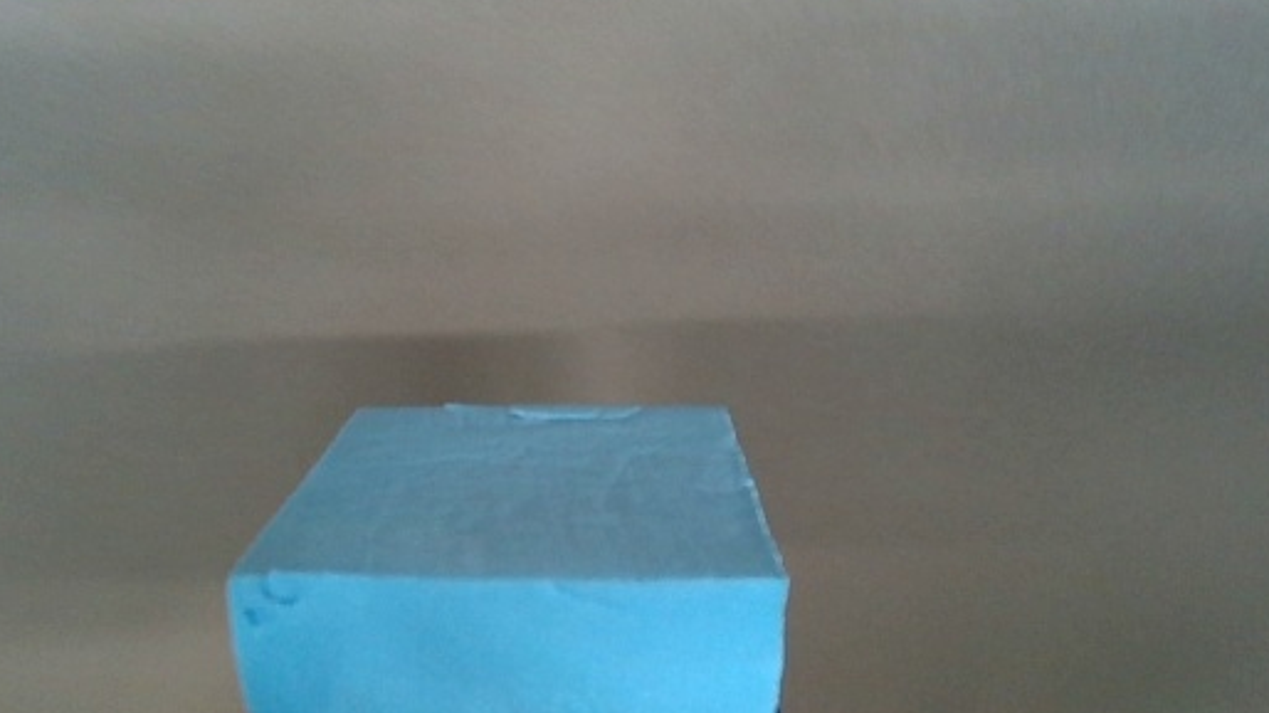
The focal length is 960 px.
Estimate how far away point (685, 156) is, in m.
0.209
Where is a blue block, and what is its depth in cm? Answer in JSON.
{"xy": [507, 615], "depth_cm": 10.9}
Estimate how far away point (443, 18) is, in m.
0.197
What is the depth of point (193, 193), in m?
0.209
